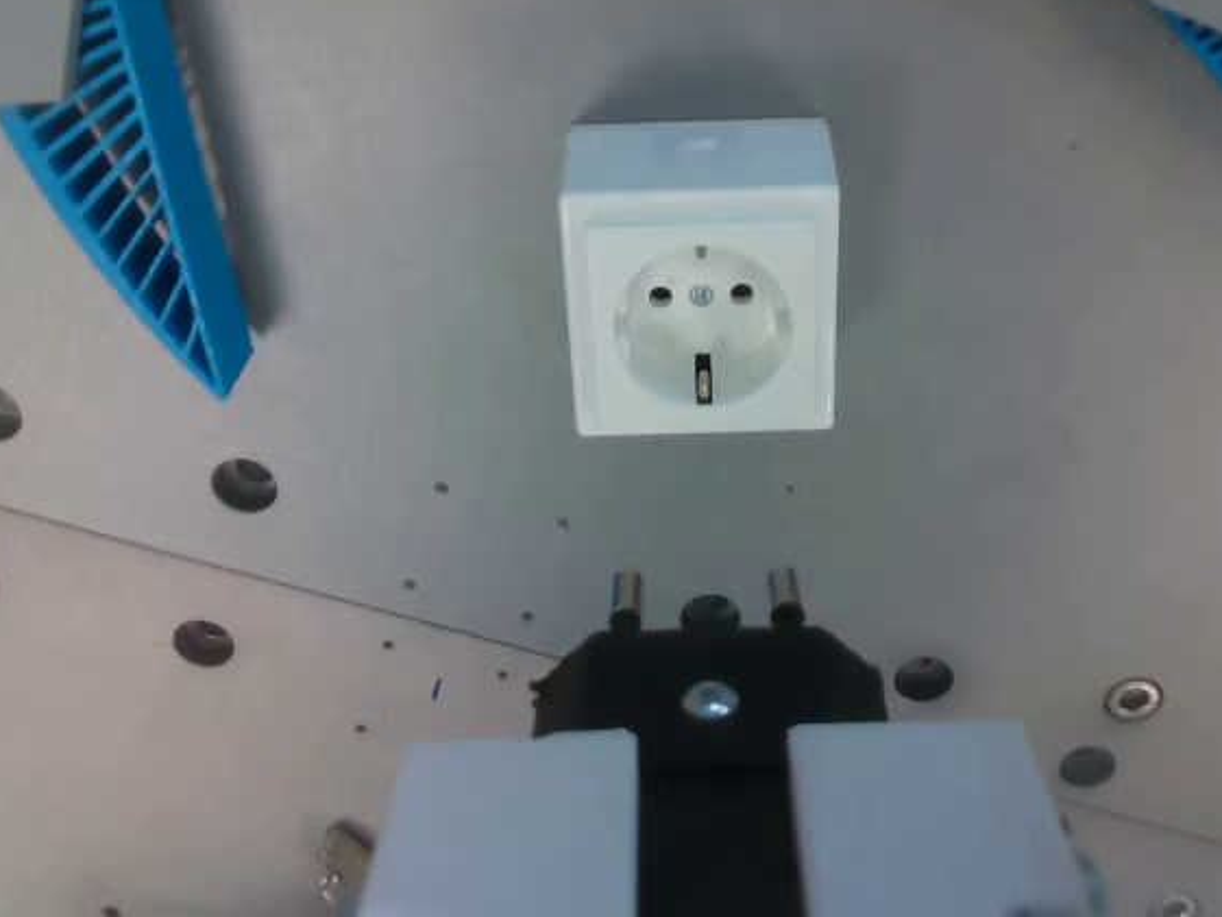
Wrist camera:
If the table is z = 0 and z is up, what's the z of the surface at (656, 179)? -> 3.6 cm
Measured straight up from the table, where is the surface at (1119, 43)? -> 0.0 cm
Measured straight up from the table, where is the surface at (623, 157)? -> 2.2 cm
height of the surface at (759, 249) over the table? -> 4.7 cm
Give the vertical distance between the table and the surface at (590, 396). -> 4.7 cm
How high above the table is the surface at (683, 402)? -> 4.7 cm
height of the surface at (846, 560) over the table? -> 0.0 cm
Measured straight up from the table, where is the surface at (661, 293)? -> 3.1 cm
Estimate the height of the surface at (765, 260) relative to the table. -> 4.8 cm
